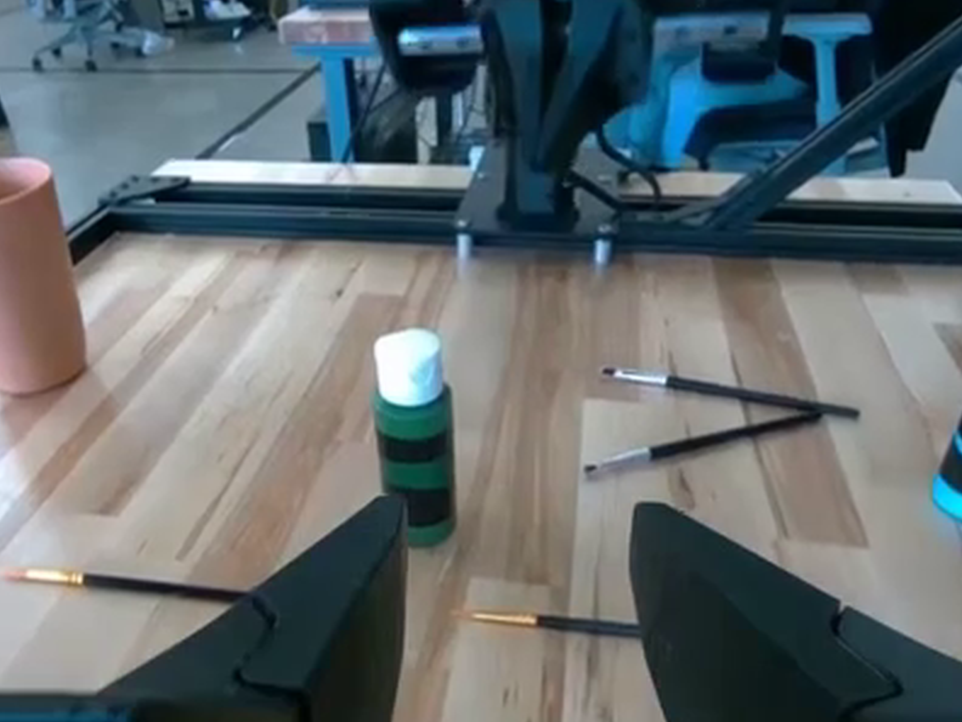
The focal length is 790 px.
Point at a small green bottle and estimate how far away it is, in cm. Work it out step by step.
Pixel: (411, 402)
Edges: (378, 440), (453, 435)
Size in pixels = sqrt((453 - 378)**2 + (440 - 435)**2) = 75 px
Physical size ~ 3.2 cm
Depth = focal length * physical size / size in pixels = 790 * 3.2 / 75 = 33.7 cm
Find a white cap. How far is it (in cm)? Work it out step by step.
Pixel: (406, 353)
Edges: (406, 331), (411, 407)
Size in pixels = sqrt((411 - 406)**2 + (407 - 331)**2) = 76 px
Physical size ~ 3.0 cm
Depth = focal length * physical size / size in pixels = 790 * 3.0 / 76 = 31.2 cm
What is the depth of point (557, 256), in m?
0.609
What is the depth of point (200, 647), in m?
0.066
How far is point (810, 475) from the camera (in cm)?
39.4
